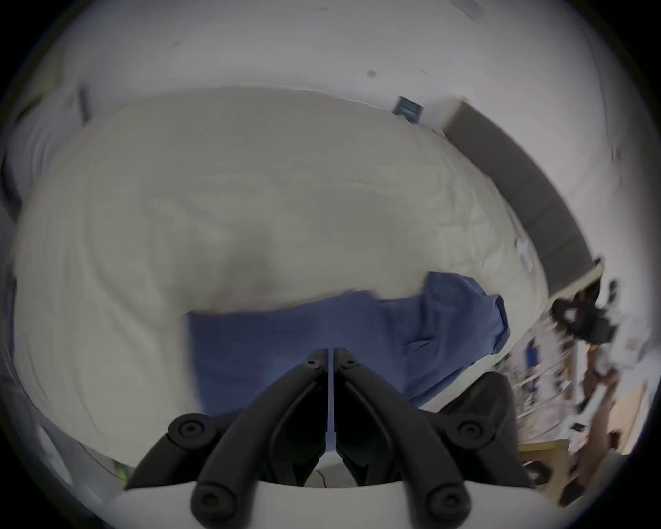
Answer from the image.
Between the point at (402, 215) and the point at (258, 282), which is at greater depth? point at (402, 215)
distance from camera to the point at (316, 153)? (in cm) 31.1
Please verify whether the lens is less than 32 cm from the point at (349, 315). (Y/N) Y
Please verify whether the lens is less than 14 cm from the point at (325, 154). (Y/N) N
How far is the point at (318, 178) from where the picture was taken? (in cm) 28.4
